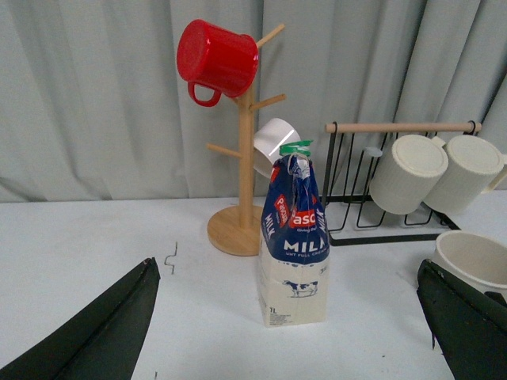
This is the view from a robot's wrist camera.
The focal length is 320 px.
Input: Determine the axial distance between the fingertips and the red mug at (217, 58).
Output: Roughly 28.1 centimeters
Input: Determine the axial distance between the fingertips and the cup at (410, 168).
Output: Roughly 29.6 centimeters
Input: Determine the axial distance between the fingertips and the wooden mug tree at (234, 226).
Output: Roughly 34.9 centimeters
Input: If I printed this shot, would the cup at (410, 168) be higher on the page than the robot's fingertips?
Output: Yes
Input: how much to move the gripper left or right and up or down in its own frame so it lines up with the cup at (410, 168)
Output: Right 19.7 centimeters, down 10.6 centimeters
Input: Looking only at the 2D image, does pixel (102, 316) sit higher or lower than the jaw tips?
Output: Lower
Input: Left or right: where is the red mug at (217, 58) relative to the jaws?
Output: Left
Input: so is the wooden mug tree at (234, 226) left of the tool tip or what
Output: Yes
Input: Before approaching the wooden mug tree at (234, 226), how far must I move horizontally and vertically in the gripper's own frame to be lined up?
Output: Left 3.9 centimeters, down 23.6 centimeters
